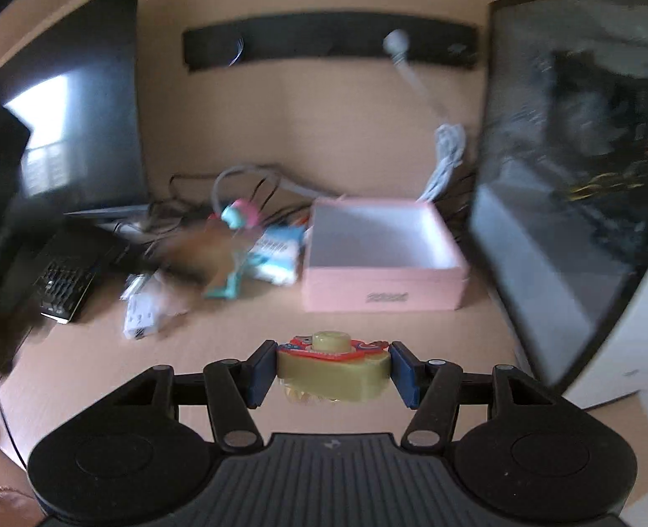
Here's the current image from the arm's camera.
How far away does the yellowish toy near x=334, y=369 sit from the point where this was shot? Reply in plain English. Around 0.115 m.
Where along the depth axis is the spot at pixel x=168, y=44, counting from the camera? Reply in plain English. It's about 0.442 m away.
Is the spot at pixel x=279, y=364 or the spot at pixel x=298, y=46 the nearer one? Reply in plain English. The spot at pixel x=279, y=364, by the look of it.
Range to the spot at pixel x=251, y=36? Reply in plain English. Roughly 0.426 m.
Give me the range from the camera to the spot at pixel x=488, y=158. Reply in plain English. Depth: 0.444 m.
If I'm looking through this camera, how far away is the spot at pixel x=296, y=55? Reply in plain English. Around 0.447 m.
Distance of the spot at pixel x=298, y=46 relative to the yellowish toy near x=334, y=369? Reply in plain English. ~0.511 m
